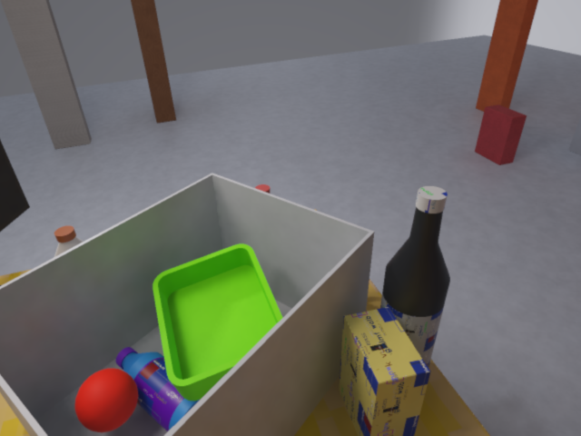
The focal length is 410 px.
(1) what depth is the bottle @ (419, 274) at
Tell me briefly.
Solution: Roughly 482 millimeters from the viewpoint.
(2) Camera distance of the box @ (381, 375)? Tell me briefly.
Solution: 438 millimeters.
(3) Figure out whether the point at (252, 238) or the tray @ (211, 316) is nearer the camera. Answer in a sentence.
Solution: The tray @ (211, 316) sits closer.
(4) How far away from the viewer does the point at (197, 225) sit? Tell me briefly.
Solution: Approximately 692 millimeters.
